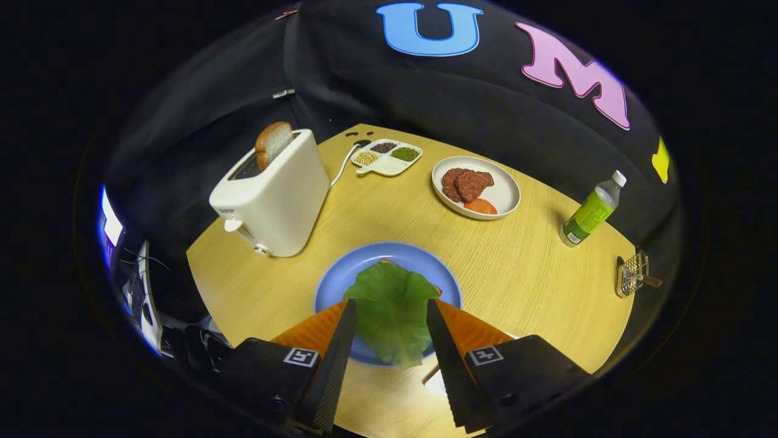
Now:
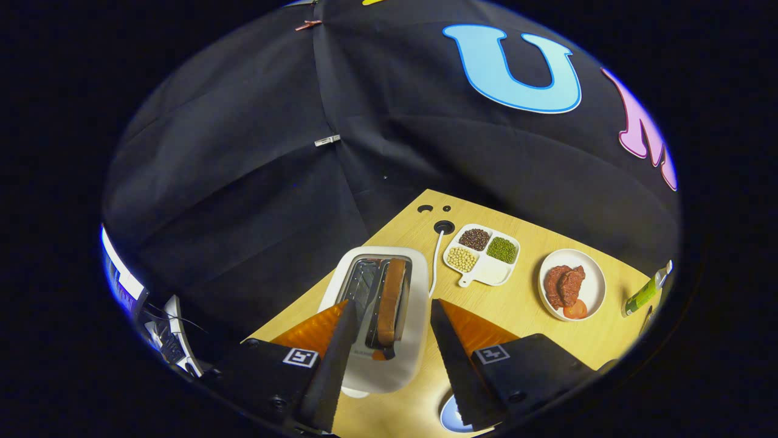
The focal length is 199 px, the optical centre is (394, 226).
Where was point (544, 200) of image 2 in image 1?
[455, 123]
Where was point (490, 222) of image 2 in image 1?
[401, 139]
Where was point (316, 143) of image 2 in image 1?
[274, 96]
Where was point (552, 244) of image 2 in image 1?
[461, 157]
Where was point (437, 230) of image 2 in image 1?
[355, 144]
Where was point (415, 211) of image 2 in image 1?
[343, 136]
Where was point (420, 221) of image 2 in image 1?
[345, 141]
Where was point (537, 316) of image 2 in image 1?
[432, 206]
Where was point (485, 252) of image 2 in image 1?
[388, 154]
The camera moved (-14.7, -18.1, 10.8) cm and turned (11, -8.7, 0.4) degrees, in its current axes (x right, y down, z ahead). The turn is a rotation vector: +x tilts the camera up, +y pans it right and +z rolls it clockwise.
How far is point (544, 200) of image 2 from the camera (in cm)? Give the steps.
Match in image 1: (455, 123)
Lens distortion: too large to triangulate
Depth ≈ 43.4 cm
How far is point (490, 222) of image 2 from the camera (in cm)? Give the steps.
Match in image 1: (401, 139)
Lens distortion: too large to triangulate
Depth ≈ 50.5 cm
